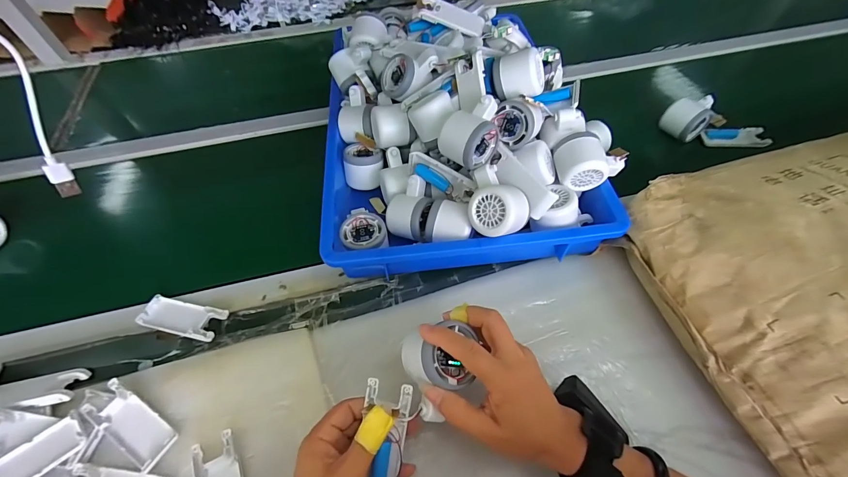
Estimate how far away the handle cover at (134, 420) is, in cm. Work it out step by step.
Opposite edges: (84, 401), (152, 468)
True span ≈ 9.6 cm
Span in the image = √((152 − 84)² + (468 − 401)²) = 95 px
Focal length ≈ 360 px
Distance = focal length × true span / span in the image = 360 × 9.6 / 95 = 36.4 cm
